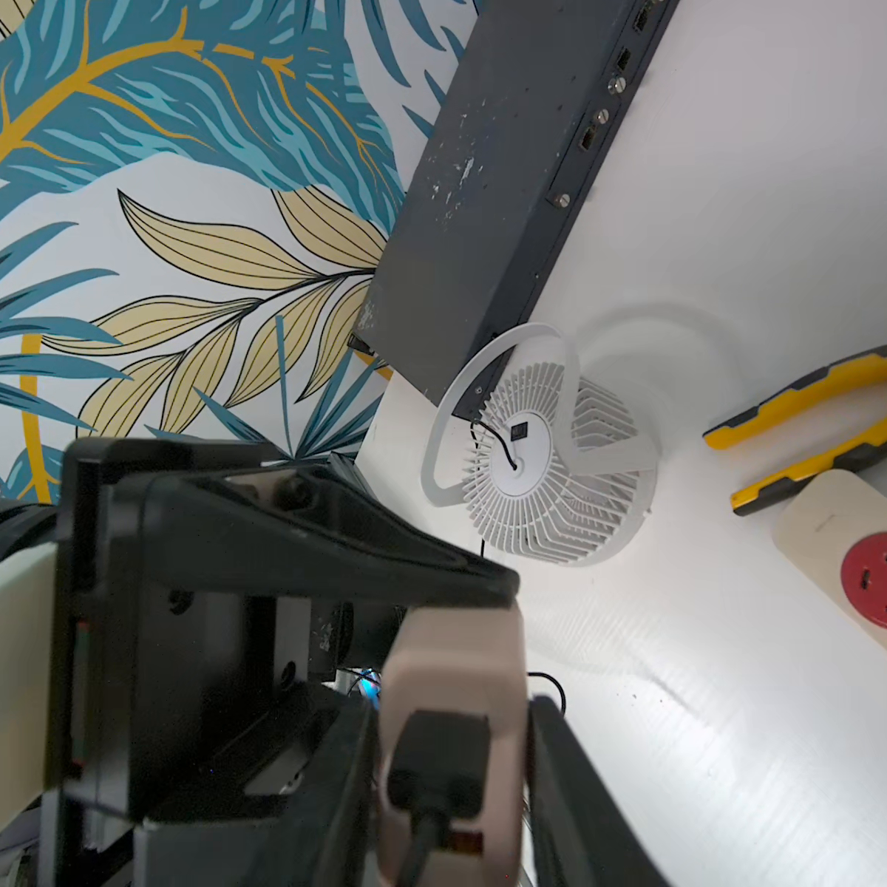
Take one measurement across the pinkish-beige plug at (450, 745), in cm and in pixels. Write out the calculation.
Real size ≈ 2.4 cm
Edges: (378, 745), (526, 745)
Size in the image = 526 - 378 = 148 px
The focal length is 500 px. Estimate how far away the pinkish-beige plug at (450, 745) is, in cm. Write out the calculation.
Distance from the camera = focal length * real size / size in the image = 500 * 2.4 / 148 = 8.1 cm
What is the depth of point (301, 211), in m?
0.611
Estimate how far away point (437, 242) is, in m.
0.556
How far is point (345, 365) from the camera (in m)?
0.715
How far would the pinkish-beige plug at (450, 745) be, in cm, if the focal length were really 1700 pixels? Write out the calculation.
Distance from the camera = focal length * real size / size in the image = 1700 * 2.4 / 148 = 27.6 cm
